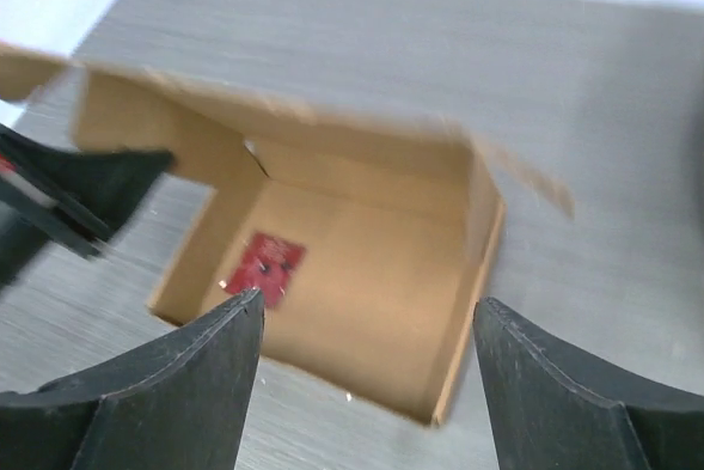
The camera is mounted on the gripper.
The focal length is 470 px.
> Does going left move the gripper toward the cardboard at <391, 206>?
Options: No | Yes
No
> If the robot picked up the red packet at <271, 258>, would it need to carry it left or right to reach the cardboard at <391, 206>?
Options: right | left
right
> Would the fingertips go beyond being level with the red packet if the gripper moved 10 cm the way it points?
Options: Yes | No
No
